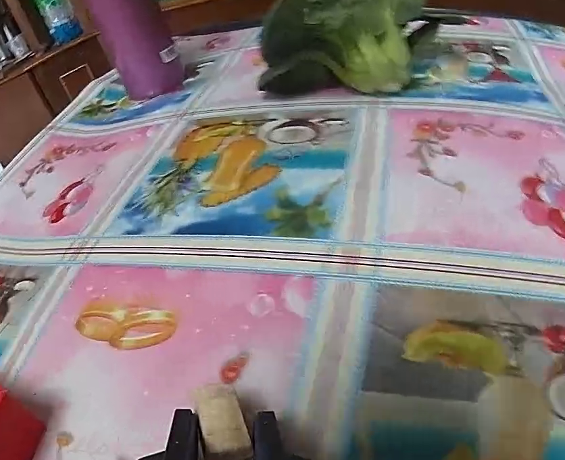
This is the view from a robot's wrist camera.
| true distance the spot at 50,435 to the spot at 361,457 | 11.8 centimeters |
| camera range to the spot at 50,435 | 12.9 centimeters |
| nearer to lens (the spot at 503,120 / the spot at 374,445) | the spot at 374,445 |
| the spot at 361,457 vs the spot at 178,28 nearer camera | the spot at 361,457 |
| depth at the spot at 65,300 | 18.5 centimeters |
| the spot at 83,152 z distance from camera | 31.7 centimeters |
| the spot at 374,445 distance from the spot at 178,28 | 125.9 centimeters |
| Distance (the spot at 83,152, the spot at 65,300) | 17.6 centimeters |
